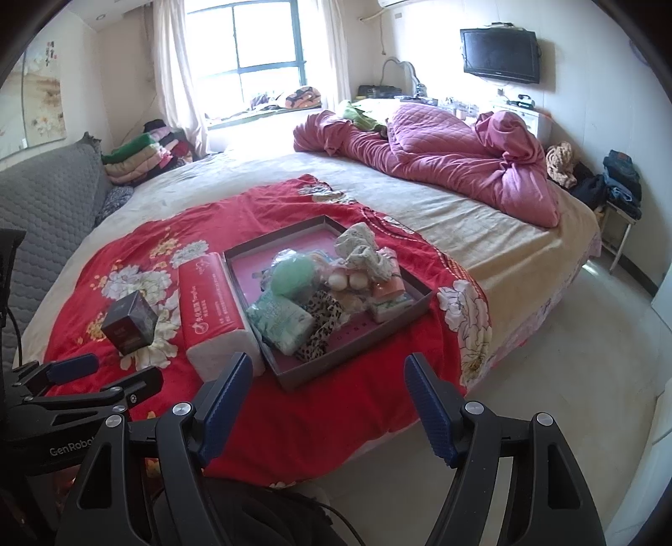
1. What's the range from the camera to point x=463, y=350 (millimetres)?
319 mm
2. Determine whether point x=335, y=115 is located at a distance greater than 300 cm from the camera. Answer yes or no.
No
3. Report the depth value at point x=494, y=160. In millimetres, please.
665 mm
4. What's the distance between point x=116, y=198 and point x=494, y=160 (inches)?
77.4 in
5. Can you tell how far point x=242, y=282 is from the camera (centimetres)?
42.7 cm
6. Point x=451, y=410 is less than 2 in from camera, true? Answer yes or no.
No
